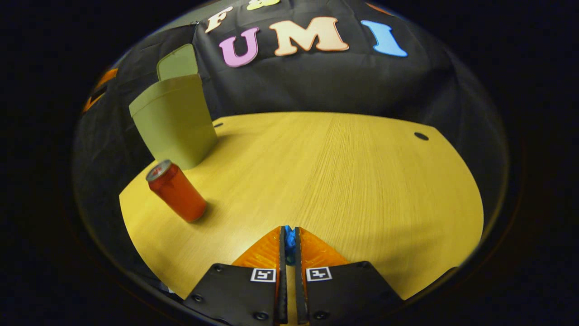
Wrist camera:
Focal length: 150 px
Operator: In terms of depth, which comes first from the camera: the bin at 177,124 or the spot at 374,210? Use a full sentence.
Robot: For the bin at 177,124 versus the spot at 374,210, closer to the camera is the spot at 374,210.
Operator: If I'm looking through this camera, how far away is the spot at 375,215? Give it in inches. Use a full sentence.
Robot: The distance between the lens and the spot at 375,215 is 6.5 in.
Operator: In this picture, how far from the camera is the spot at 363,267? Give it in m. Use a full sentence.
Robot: The camera sees the spot at 363,267 at a depth of 0.069 m.
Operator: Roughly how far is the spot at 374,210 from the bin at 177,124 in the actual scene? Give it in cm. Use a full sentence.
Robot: The direct distance between the spot at 374,210 and the bin at 177,124 works out to 41.9 cm.
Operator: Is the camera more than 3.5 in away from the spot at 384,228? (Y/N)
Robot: Y
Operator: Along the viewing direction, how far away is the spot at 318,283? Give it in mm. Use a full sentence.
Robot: The z-distance from the camera to the spot at 318,283 is 61 mm.
